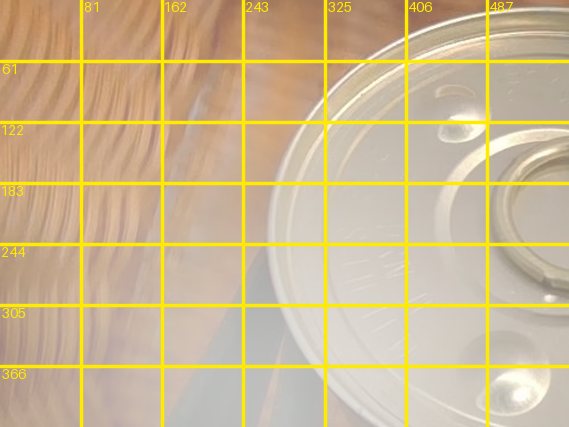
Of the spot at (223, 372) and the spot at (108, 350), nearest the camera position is the spot at (223, 372).
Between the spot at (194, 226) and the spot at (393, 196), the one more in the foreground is the spot at (393, 196).
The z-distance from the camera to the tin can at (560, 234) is 89 millimetres.
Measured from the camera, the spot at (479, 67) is 105 millimetres away.
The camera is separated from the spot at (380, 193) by 98 millimetres.
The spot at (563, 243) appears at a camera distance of 88 millimetres.
